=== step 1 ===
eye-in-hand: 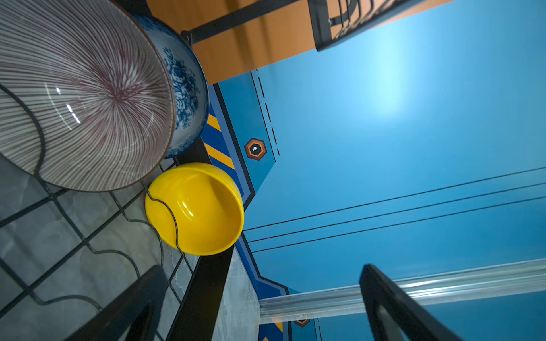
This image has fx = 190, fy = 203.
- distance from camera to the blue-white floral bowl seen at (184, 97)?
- ~8.5 inches
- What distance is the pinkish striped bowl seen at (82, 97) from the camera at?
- ~5.8 inches
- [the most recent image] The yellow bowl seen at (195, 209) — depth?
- ~9.9 inches
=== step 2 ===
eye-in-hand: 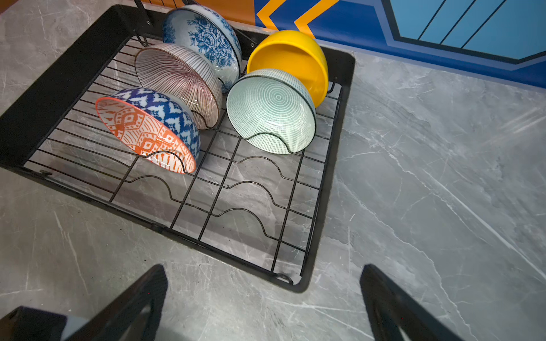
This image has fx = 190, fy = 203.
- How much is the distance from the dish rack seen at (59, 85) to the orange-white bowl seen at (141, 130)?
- ~6.3 inches
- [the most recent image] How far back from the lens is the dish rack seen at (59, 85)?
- ~11.4 inches
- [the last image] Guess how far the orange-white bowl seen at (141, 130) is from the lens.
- ~10.3 inches
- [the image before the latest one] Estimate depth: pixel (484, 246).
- ~18.2 inches
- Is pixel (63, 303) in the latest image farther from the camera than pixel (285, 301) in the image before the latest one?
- no
